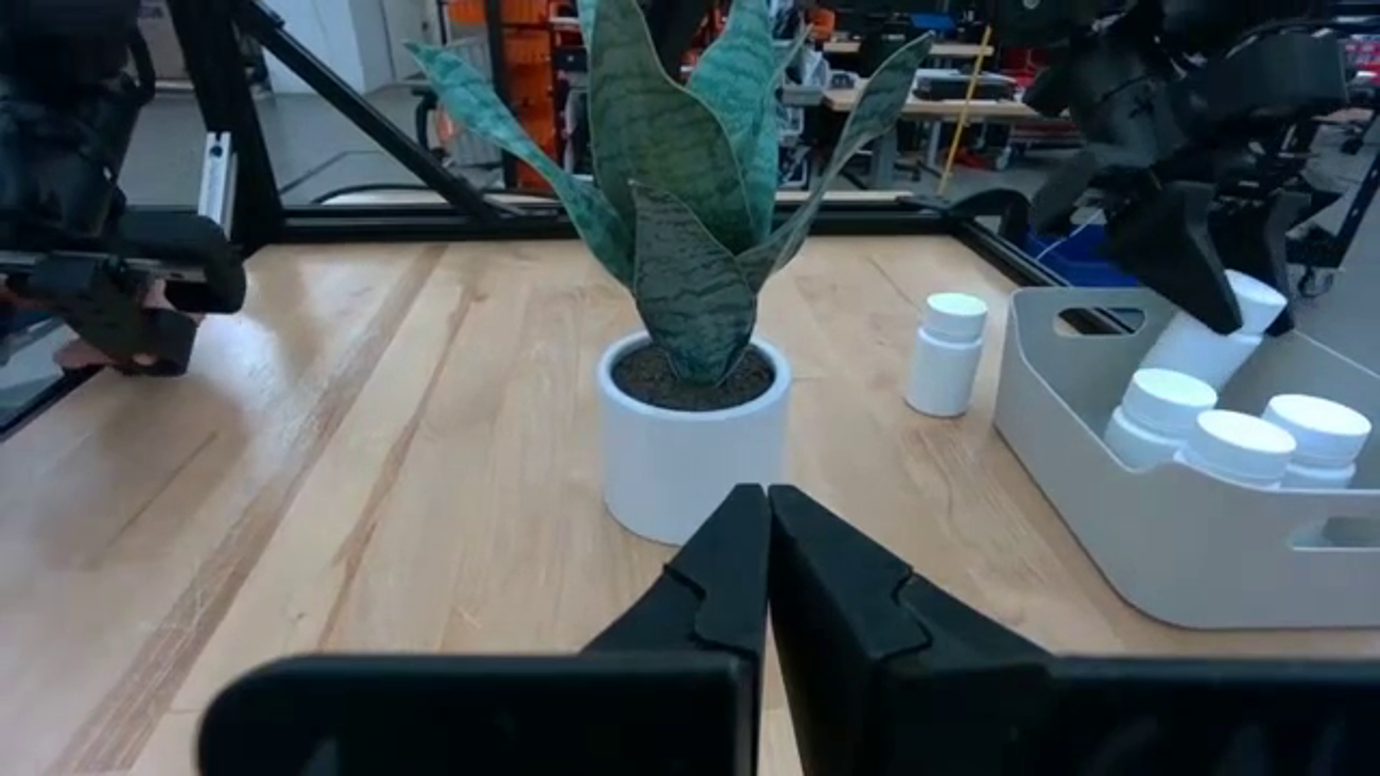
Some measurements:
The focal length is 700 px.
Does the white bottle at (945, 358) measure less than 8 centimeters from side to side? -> Yep.
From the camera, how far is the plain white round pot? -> 31.0 centimeters.
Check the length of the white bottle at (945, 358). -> 7.6 centimeters.
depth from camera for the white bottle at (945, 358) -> 42.2 centimeters.
